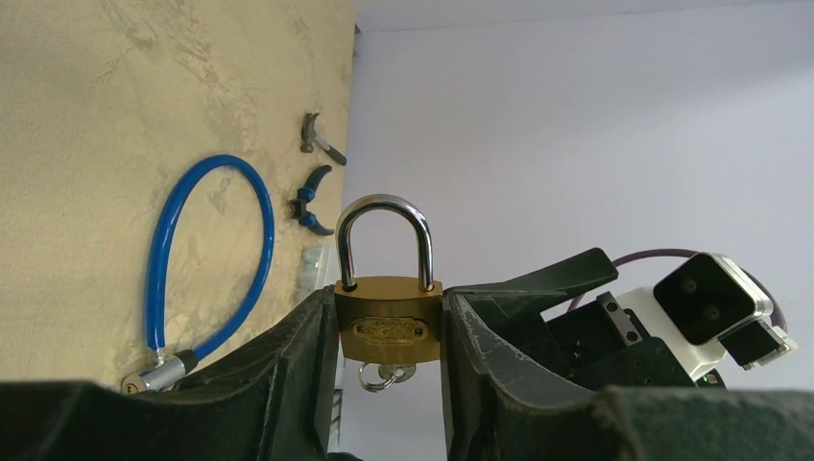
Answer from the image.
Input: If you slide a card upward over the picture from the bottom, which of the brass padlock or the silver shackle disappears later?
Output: The silver shackle.
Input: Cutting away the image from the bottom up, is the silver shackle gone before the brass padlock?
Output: No.
